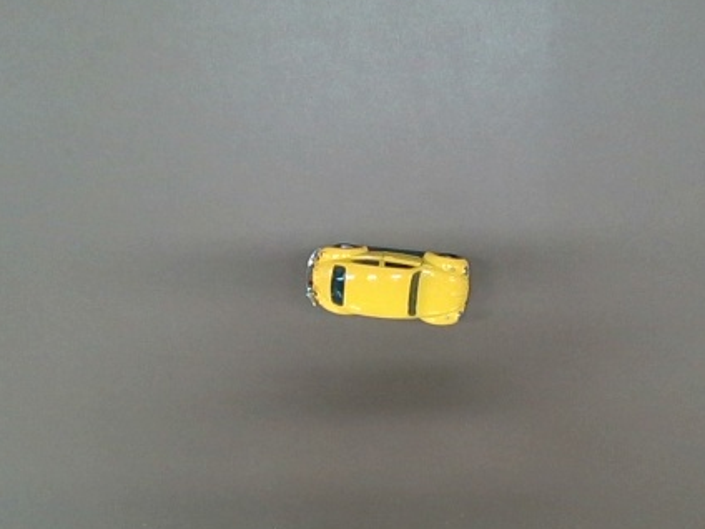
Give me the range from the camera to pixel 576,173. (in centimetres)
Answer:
42.5 cm.
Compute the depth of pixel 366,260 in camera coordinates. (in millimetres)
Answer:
422 mm.
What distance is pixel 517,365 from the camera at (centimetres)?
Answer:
45.2 cm.
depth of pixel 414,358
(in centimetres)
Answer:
45.8 cm.
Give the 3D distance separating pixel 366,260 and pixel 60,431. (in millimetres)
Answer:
271 mm.
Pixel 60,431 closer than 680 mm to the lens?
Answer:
Yes.
